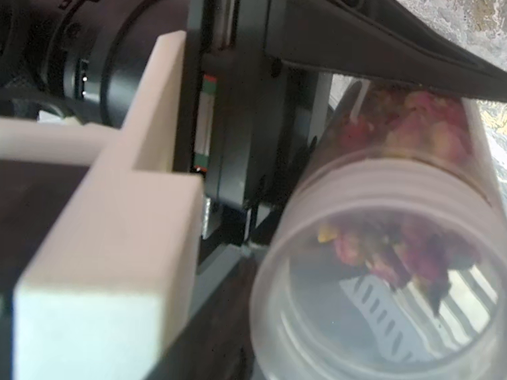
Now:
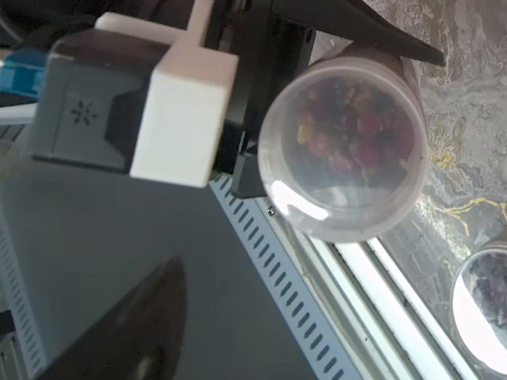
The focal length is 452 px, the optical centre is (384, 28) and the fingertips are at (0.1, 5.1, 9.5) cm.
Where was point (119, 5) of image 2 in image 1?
[68, 40]
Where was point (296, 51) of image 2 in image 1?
[310, 84]
